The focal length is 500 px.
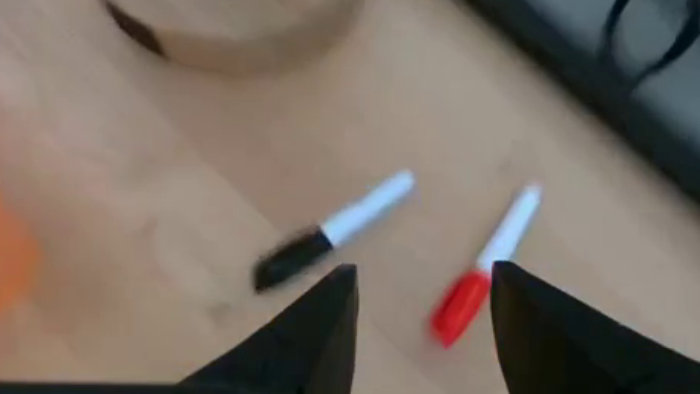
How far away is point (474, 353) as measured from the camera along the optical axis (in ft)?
0.723

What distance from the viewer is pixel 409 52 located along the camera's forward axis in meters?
0.259

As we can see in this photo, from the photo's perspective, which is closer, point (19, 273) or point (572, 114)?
point (19, 273)

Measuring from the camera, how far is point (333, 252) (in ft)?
0.743

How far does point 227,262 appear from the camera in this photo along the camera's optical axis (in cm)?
22.2

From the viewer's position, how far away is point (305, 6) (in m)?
0.221

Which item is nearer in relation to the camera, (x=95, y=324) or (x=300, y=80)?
(x=95, y=324)

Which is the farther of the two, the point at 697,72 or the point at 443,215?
the point at 697,72

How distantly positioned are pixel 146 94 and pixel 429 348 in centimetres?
17.8

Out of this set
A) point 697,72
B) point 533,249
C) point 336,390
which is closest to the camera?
point 336,390

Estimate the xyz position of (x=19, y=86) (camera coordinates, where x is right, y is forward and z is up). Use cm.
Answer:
(-15.4, 23.6, 5.1)

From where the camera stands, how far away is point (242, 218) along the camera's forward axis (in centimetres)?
22.8

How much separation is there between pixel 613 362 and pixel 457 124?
0.198 meters

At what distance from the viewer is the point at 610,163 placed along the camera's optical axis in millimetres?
252

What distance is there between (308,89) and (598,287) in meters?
0.171

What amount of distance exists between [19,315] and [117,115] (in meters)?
0.095

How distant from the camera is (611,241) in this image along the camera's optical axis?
241mm

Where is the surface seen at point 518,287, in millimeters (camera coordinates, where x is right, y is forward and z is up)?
(31, 90, -17)

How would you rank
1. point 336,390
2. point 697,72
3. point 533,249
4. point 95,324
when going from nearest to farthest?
point 336,390 → point 95,324 → point 533,249 → point 697,72

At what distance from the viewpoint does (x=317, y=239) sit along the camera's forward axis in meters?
0.222

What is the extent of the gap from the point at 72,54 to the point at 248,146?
96mm

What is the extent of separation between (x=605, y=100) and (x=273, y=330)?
240 mm

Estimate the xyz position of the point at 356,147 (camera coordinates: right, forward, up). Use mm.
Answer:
(3, 242, 24)
